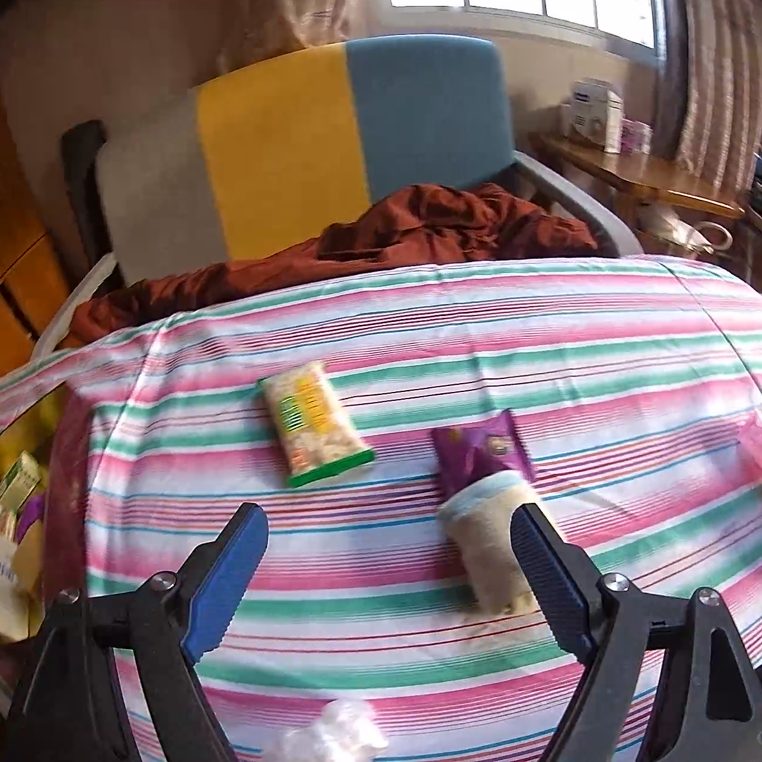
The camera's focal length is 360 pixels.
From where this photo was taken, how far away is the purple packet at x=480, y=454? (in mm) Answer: 214 millimetres.
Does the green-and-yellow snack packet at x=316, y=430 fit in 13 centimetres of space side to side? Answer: Yes.
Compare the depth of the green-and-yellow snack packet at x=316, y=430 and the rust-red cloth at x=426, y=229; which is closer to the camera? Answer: The green-and-yellow snack packet.
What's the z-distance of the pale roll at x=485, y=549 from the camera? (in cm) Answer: 17.1 centimetres.
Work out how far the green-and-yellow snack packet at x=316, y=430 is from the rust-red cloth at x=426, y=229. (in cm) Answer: 40.5 centimetres.
